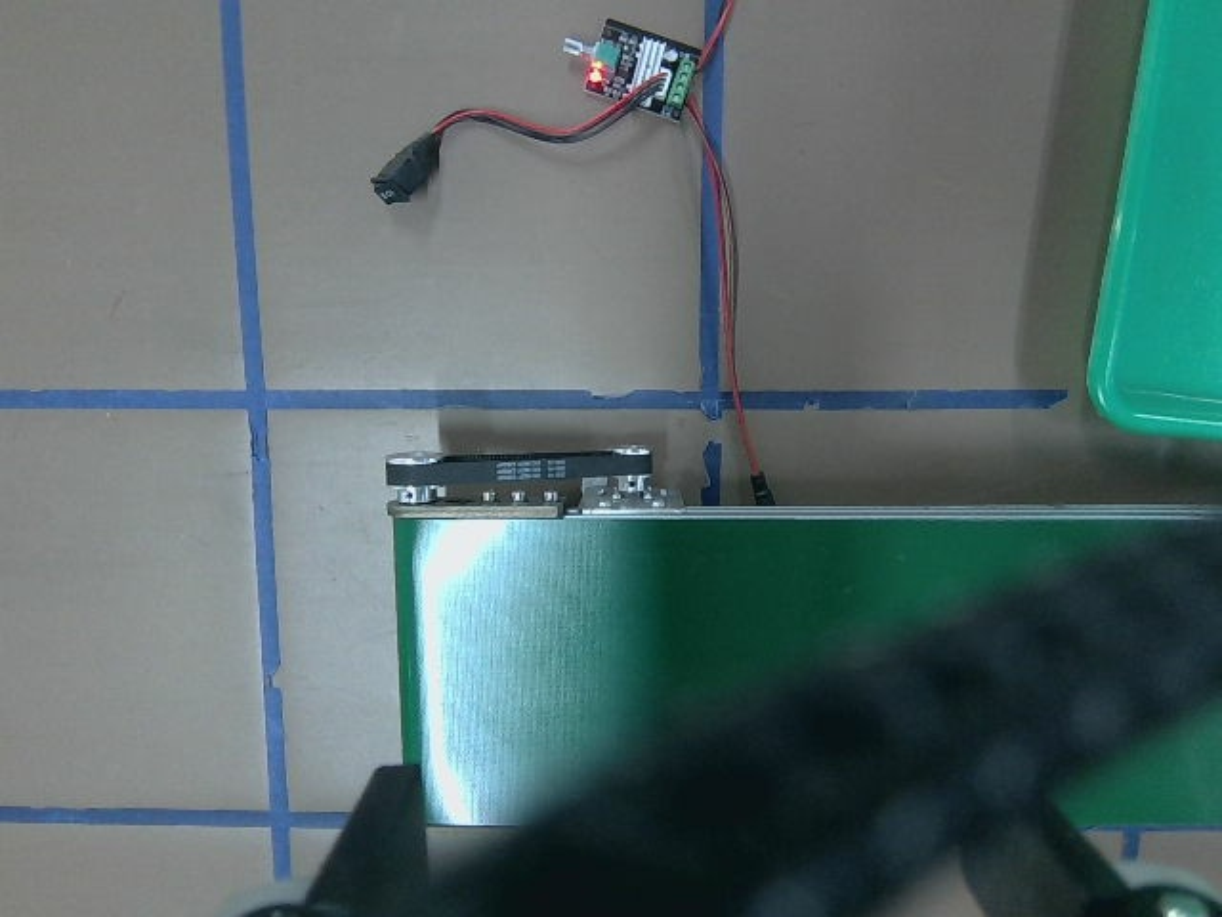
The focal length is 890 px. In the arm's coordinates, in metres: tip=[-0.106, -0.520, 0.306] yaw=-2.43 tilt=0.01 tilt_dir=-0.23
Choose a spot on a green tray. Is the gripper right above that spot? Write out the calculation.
Green tray: pixel (1156, 354)
Going straight down, the gripper lands at: (650, 533)
Offset right in the picture: about 0.262 m
Offset up in the picture: about 0.076 m
Picture right, in the arm's axes = (cos(yaw), sin(yaw)) = (cos(-2.43), sin(-2.43)) = (-0.757, -0.653)
Picture up, in the arm's axes = (-sin(yaw), cos(yaw)) = (0.653, -0.757)
Move = offset right * picture right + offset up * picture up = 0.262 * (-0.757, -0.653) + 0.076 * (0.653, -0.757) = (-0.149, -0.229) m
Goal = tip + move = (-0.106, -0.520) + (-0.149, -0.229) = (-0.255, -0.749) m
Length of the move = sqrt((-0.149)^2 + (-0.229)^2) = 0.273 m
Lined up (within 0.02 m)? 0.273 >= 0.02, so no
